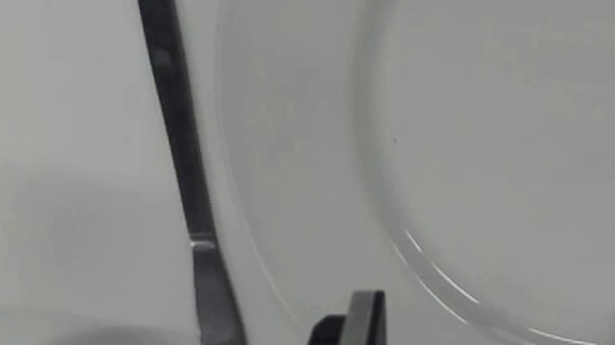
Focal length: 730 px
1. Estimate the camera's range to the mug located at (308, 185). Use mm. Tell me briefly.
I can't find the mug in this picture.
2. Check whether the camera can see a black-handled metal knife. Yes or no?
Yes
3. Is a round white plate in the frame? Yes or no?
Yes
